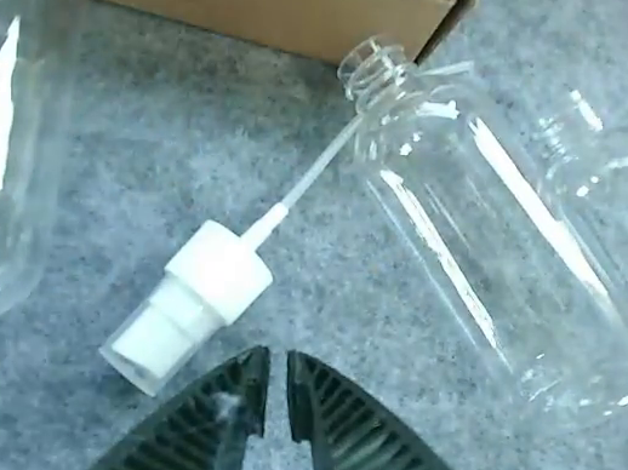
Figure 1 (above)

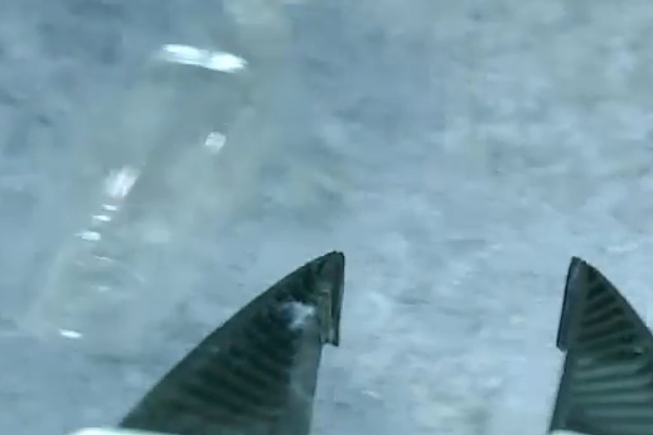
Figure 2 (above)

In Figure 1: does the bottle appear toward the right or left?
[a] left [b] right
[b]

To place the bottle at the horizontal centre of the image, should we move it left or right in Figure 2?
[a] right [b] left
[a]

